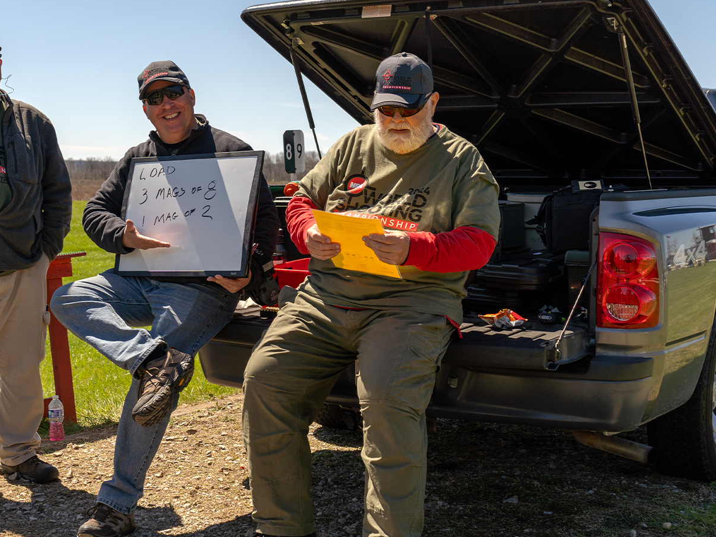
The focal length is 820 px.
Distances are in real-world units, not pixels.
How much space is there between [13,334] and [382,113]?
225 cm

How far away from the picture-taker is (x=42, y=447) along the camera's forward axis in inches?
185

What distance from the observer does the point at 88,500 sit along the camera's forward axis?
3.92 metres

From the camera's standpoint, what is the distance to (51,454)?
4.59 m

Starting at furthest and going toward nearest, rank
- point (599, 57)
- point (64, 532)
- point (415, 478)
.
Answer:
point (599, 57), point (64, 532), point (415, 478)

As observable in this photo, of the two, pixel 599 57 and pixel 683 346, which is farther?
pixel 599 57

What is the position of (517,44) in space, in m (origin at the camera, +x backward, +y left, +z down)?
(-4.31, -0.82, -1.16)

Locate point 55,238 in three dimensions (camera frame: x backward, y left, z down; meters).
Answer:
(-4.19, 1.58, -0.15)

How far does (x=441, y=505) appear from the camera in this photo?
3906mm

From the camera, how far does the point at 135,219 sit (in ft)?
13.0

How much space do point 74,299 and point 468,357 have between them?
5.88 ft

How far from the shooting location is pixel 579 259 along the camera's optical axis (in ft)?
11.7

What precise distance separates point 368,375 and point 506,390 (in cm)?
59

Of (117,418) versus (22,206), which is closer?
(22,206)

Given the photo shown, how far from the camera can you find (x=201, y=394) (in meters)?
6.07

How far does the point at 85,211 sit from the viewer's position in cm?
401

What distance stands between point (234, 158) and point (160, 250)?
572 mm

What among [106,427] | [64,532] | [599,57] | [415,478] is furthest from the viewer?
[106,427]

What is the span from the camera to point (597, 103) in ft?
15.3

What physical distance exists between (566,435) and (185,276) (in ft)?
8.48

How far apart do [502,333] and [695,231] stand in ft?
3.33

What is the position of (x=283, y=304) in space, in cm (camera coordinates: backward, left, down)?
(-371, 34, 16)

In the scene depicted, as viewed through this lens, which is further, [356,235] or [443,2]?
[443,2]
